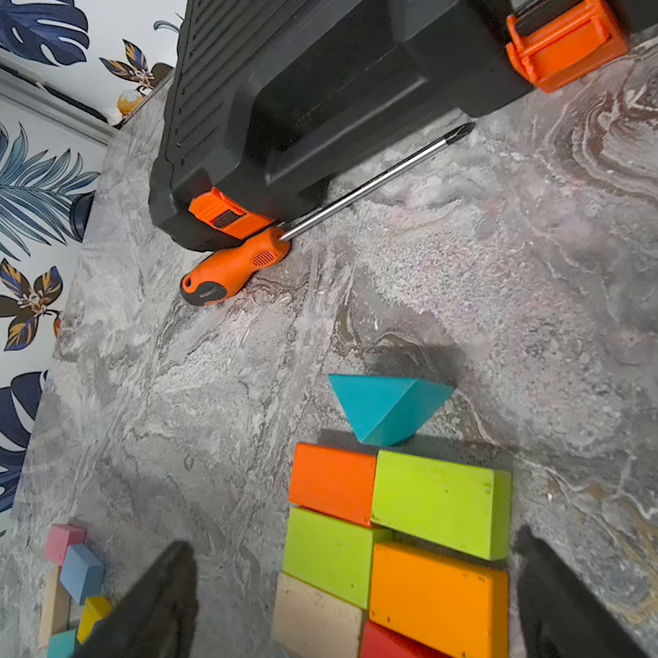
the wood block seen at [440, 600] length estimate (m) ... 0.058
